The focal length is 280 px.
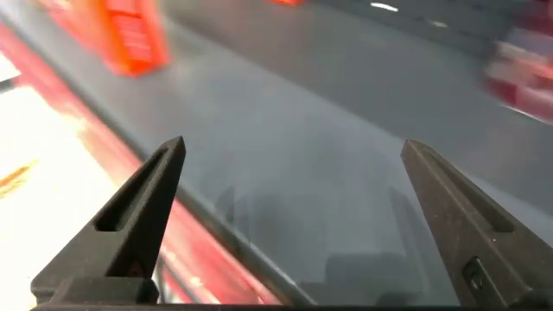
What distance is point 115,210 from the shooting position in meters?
0.081

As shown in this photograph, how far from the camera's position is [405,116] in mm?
179

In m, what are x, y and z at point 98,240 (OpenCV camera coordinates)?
(-0.044, 0.021, 0.070)

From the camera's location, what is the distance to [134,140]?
16.9 cm

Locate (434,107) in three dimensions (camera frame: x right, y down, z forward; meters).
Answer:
(0.103, -0.031, 0.183)

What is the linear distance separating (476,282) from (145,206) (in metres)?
0.095

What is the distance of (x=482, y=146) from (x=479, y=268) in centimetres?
11.6

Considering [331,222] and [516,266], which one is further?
[331,222]

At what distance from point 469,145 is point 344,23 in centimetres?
15.1

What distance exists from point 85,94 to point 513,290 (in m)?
0.239

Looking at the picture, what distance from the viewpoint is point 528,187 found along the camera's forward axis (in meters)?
0.146

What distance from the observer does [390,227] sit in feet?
0.436

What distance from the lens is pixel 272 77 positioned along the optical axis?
20.3cm

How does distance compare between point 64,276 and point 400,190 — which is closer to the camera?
point 64,276

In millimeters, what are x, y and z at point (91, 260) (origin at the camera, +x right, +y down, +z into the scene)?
(-43, 25, 65)

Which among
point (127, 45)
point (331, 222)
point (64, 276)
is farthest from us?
point (127, 45)

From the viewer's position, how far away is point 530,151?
16.0 centimetres

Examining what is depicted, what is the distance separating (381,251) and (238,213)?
0.068 metres

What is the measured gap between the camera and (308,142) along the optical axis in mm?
165

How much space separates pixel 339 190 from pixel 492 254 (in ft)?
0.257

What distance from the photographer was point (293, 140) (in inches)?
6.56

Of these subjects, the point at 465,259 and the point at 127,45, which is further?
the point at 127,45

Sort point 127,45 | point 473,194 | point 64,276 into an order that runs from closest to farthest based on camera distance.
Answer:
1. point 64,276
2. point 473,194
3. point 127,45
